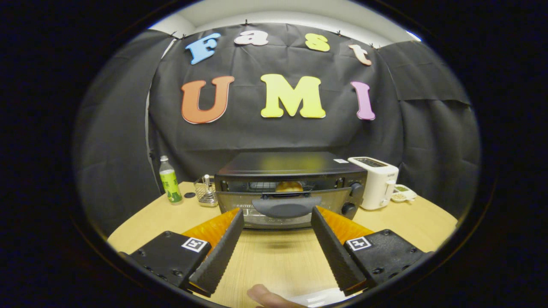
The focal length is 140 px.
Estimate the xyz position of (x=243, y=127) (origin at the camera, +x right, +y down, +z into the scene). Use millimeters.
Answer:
(-162, -178, 644)

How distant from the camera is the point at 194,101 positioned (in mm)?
583

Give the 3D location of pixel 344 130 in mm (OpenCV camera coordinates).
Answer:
(367, -184, 692)

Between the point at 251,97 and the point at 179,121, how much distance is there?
41.2 centimetres

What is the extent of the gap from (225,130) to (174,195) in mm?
413

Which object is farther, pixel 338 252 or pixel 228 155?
pixel 228 155

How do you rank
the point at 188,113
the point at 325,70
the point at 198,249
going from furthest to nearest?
1. the point at 325,70
2. the point at 188,113
3. the point at 198,249

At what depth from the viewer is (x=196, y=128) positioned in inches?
23.98

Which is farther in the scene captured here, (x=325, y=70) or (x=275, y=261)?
(x=325, y=70)

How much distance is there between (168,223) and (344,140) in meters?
0.892

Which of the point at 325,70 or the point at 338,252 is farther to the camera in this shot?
the point at 325,70

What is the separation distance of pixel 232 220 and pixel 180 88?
86.0 centimetres

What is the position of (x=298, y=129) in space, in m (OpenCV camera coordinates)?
(0.102, -0.173, 0.672)

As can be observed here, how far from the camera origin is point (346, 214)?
27.8 centimetres

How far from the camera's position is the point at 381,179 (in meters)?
0.323

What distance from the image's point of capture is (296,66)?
64.5 cm

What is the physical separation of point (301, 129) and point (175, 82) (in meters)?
0.819

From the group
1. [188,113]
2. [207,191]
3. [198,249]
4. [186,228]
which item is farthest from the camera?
[188,113]

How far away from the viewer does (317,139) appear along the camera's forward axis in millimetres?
683

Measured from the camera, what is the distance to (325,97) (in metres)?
0.675

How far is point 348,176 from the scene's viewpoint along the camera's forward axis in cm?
26.1

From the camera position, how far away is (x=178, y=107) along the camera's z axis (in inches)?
22.41

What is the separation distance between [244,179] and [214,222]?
14.9cm
